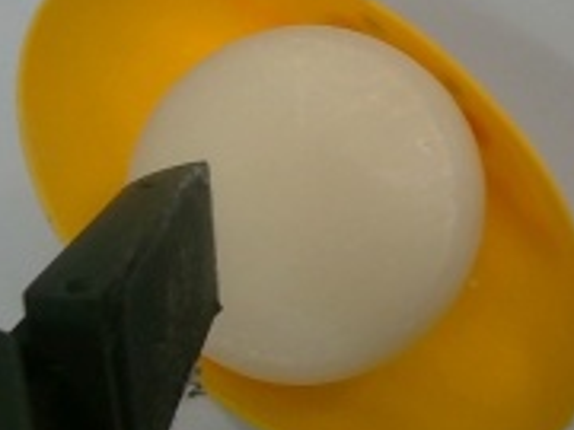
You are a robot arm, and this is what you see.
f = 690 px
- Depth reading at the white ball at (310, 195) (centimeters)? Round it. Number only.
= 12
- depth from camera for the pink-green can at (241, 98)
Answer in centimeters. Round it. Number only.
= not in the image
